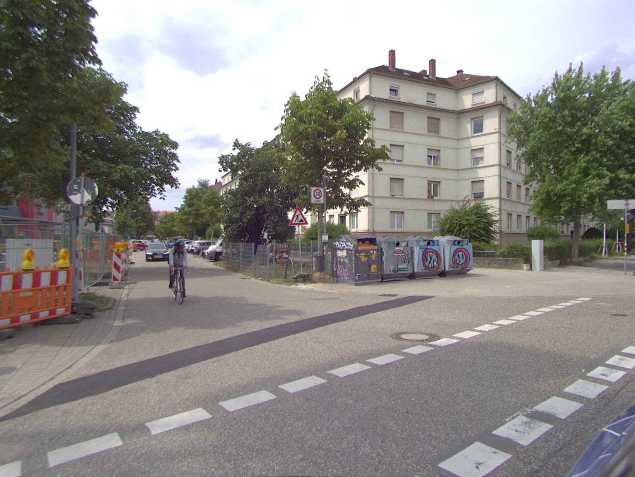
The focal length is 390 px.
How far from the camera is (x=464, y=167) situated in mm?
39630

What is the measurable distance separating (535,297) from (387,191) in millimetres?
26265

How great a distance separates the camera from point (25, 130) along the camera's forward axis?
8.66m

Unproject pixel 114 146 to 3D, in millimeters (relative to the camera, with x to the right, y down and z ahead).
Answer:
(-9939, -4293, 18750)

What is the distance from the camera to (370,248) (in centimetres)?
1460

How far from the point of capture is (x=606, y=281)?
14.2 meters

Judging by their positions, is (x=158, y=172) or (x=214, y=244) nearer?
(x=158, y=172)

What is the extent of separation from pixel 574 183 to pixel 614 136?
9.01 feet

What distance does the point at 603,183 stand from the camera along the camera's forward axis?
20.4 m

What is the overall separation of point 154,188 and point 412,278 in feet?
53.4

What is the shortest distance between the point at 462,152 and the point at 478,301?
3298 cm

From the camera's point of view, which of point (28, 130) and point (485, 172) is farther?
point (485, 172)

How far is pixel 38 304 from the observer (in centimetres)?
824

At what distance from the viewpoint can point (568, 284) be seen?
13.2 metres

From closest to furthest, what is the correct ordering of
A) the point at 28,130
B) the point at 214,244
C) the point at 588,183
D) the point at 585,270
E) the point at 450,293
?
1. the point at 28,130
2. the point at 450,293
3. the point at 585,270
4. the point at 588,183
5. the point at 214,244

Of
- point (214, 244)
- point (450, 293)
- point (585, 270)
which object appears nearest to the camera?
point (450, 293)

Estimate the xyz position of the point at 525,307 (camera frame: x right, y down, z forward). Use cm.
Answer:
(451, 143, 881)

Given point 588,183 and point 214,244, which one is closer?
point 588,183

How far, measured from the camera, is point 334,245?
50.6ft

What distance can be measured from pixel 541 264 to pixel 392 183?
18945 mm

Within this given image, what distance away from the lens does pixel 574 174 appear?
69.7 ft

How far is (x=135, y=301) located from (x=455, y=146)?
3651 centimetres

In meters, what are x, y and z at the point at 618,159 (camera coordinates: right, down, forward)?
(15.44, -3.91, 20.95)
